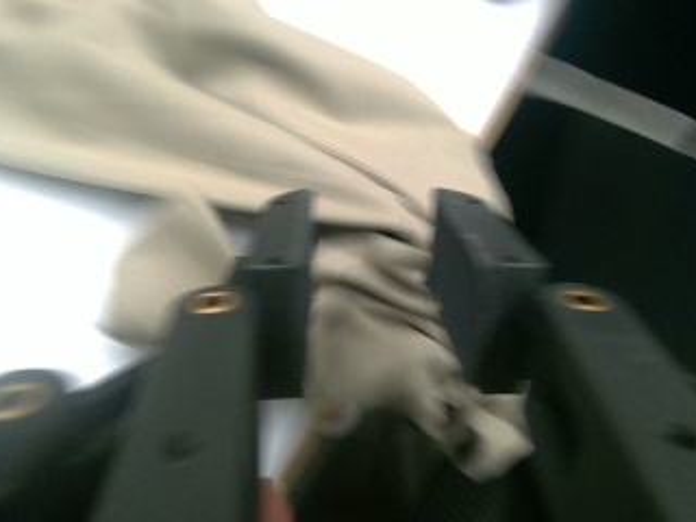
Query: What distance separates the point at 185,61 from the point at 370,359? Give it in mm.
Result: Around 126 millimeters
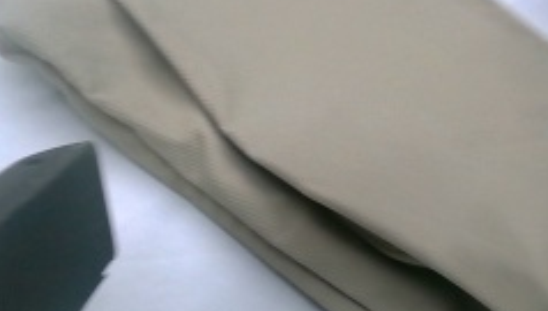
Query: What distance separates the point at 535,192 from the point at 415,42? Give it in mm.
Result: Around 85 millimeters
